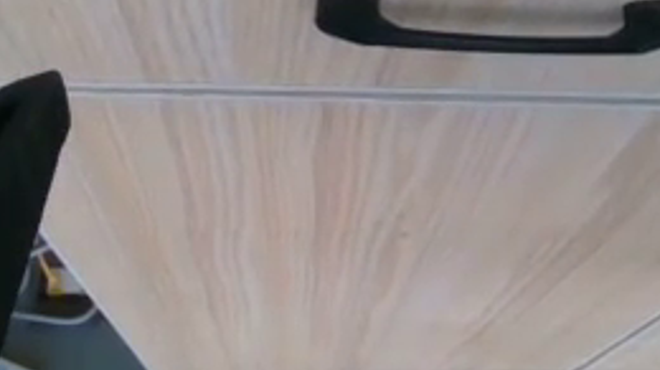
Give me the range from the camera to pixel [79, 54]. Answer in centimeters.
32.1 cm.

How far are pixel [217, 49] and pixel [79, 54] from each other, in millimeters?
53 mm.

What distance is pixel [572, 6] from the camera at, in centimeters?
29.1 cm.

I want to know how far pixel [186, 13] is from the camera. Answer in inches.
11.6 in.

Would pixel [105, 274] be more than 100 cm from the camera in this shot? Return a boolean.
False

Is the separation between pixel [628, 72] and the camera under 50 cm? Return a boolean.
True

